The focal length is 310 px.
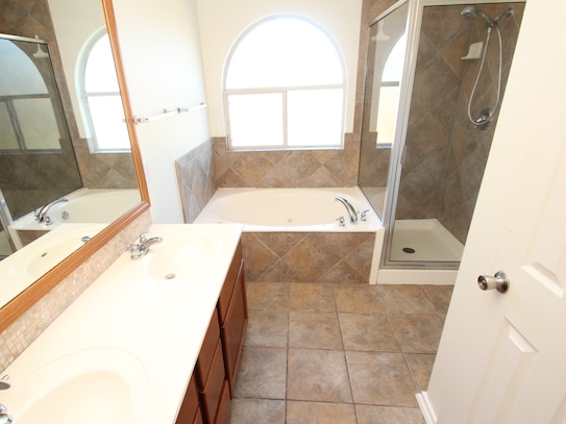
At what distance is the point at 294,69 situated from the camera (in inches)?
119

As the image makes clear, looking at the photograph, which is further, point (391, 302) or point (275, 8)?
point (275, 8)

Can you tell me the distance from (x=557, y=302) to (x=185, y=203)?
2138mm

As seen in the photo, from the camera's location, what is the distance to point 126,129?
1511 mm

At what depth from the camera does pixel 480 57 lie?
2.60 meters

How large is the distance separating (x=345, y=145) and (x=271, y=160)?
782mm

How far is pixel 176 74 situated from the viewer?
2253 millimetres

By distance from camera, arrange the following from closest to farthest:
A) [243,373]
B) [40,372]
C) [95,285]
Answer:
1. [40,372]
2. [95,285]
3. [243,373]

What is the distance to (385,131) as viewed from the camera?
250 centimetres

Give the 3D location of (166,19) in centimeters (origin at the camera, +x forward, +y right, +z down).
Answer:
(209, -81, -133)

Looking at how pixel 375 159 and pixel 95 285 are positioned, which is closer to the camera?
pixel 95 285

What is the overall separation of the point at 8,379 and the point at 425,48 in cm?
308

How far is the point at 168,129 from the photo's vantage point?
6.85ft

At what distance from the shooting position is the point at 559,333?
0.75 metres

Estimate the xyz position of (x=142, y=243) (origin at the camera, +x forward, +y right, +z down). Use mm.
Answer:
(1440, -668, 148)

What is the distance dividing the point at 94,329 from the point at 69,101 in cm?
84

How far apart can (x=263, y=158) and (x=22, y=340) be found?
2.61 meters

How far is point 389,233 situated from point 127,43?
212 centimetres

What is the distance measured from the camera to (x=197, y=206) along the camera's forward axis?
2674 millimetres

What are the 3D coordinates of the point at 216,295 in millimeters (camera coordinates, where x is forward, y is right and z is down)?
(1147, -251, 312)

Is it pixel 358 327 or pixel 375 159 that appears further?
pixel 375 159

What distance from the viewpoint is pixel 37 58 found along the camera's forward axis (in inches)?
39.8

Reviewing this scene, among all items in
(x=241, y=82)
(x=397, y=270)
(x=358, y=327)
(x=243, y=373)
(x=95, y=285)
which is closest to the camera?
(x=95, y=285)
